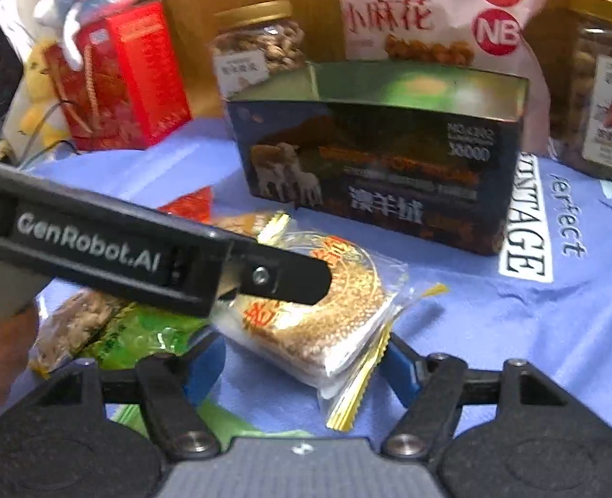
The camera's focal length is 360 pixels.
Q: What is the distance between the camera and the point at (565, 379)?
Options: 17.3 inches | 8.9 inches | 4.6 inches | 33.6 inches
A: 4.6 inches
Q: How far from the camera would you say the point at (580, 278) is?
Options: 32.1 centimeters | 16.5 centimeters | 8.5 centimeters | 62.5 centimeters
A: 16.5 centimeters
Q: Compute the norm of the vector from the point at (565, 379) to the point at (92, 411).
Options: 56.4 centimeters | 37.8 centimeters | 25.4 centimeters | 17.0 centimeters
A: 17.0 centimeters
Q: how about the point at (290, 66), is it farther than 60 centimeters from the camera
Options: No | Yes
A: No
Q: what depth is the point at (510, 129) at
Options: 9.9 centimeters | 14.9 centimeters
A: 14.9 centimeters
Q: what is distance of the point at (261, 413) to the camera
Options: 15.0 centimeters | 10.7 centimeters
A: 15.0 centimeters
